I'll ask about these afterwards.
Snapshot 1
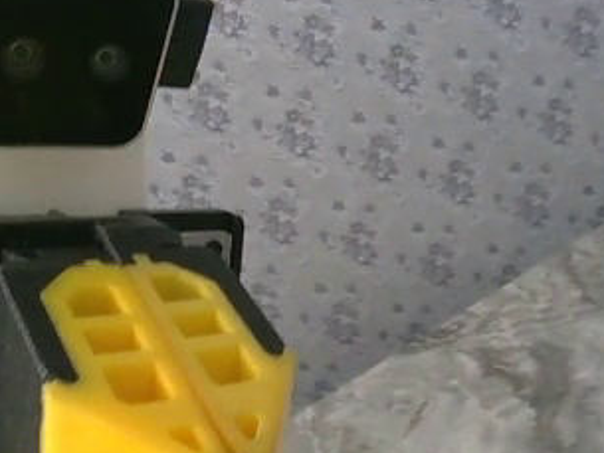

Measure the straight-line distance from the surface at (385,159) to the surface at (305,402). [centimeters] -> 26.9 cm
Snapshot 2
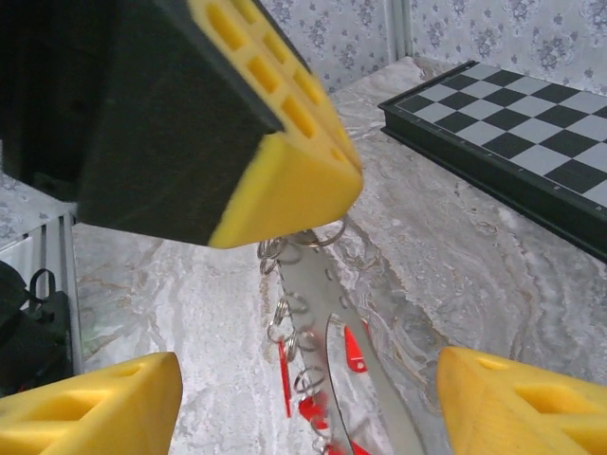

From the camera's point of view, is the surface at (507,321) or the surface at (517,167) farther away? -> the surface at (517,167)
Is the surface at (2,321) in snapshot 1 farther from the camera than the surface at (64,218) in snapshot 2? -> no
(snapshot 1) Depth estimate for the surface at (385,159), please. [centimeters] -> 77.5 cm
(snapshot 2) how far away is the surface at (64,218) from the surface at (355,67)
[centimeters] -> 62.6 cm
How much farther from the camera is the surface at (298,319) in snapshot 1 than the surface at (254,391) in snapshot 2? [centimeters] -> 47.6 cm
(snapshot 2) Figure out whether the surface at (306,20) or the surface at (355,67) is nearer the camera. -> the surface at (306,20)
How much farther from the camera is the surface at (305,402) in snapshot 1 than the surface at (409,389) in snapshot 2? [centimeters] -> 53.2 cm
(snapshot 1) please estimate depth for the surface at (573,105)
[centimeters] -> 80.2 cm
